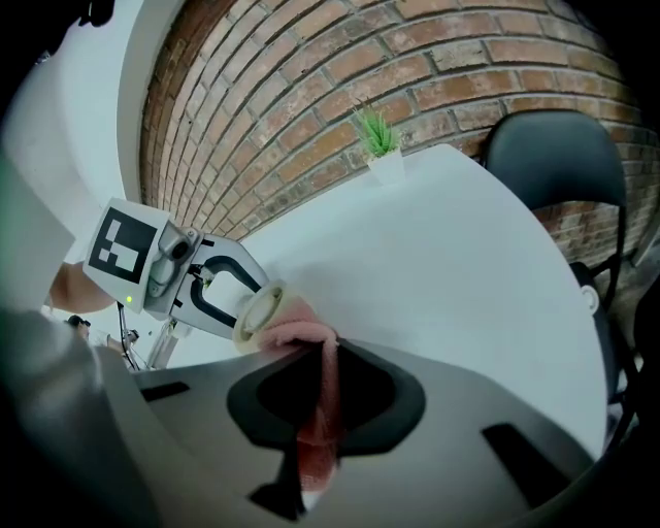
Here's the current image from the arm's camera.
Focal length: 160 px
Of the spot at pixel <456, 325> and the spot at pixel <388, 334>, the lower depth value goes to the spot at pixel <456, 325>.
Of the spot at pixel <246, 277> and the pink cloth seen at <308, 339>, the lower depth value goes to the pink cloth seen at <308, 339>.
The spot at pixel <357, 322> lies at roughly 11.8 cm from the camera.
